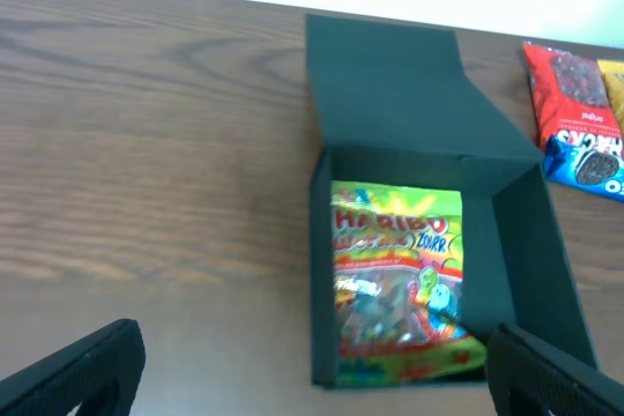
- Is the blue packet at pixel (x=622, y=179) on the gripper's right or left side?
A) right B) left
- A
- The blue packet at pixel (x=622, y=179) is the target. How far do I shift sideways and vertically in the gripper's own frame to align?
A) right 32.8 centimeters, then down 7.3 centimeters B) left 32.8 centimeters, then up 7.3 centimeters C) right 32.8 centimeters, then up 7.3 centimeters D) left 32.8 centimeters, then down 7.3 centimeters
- A
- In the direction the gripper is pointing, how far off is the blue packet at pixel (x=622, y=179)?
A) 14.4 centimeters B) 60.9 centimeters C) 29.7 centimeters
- C
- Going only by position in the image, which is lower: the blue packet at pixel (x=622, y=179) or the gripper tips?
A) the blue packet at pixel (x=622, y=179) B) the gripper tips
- B
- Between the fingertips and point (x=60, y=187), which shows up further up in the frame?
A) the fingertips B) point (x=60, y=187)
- B
